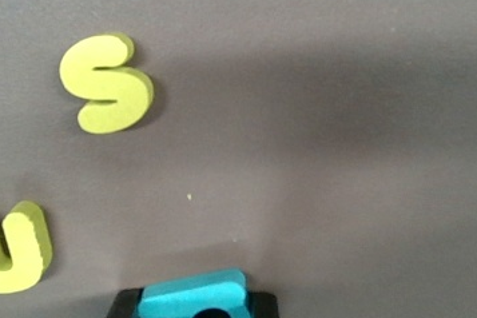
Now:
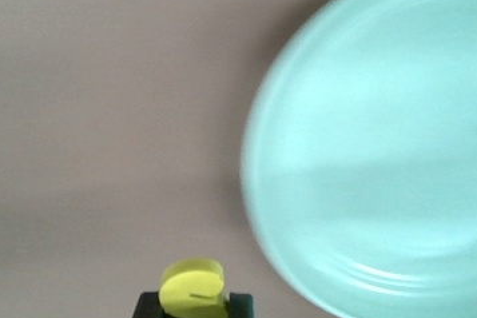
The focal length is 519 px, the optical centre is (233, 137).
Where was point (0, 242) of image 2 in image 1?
[149, 177]
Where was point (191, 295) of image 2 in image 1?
moved
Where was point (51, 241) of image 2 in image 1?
[253, 173]
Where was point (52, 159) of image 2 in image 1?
out of view
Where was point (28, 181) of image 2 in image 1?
[227, 36]
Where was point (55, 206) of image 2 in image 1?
[273, 94]
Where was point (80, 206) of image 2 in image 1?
[325, 94]
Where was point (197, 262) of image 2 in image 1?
moved
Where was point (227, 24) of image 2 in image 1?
out of view
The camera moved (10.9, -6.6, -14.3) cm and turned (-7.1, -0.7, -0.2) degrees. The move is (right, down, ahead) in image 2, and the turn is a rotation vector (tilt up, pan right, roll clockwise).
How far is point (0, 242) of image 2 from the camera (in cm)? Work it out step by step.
In image 1: (149, 177)
Lens distortion: small
Without the rotation = (149, 177) rotated by (7.1, 0.7, 0.2) degrees = (156, 112)
Shift in x = 156 − 0 = 156 px
Pixels from centre = 156 − 233 = -77 px
Depth = (focal length × move right − pixels from centre × move ahead) ÷ shift = (519 × 10.9 − (-77) × (-14.3)) ÷ 156 = (5657.1 − 1101.1) ÷ 156 = 4556 ÷ 156 = 29.2 cm
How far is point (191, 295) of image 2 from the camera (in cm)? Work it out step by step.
In image 1: it moved, so can't triangulate
Estimated depth ≈ 14.6 cm
